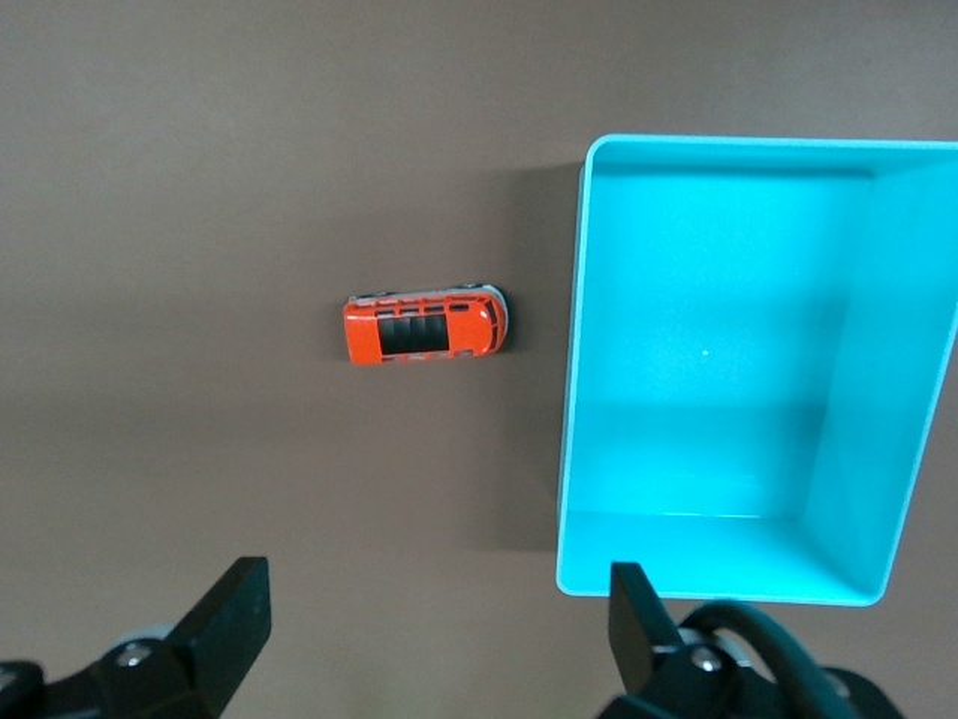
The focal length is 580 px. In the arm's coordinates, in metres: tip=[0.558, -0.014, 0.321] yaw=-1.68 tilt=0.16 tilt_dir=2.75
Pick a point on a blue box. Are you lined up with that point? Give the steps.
Blue box: at (767, 288)
Where the gripper would land: (480, 344)
Error right in the image ≈ 0.224 m
Error up in the image ≈ 0.035 m
Image right, in the arm's axes = (cos(yaw), sin(yaw)) = (cos(-1.68), sin(-1.68)) = (-0.109, -0.994)
Image up, in the arm's axes = (-sin(yaw), cos(yaw)) = (0.994, -0.109)
Move = error right × image right + error up × image up = 0.224 × (-0.109, -0.994) + 0.035 × (0.994, -0.109) = (0.010, -0.226) m
Goal = tip + move = (0.558, -0.014) + (0.010, -0.226) = (0.568, -0.240) m
Distance to move = √(0.010² + (-0.226)²) = 0.226 m
Lined up (within 0.02 m)? 0.226 ≥ 0.02, so no
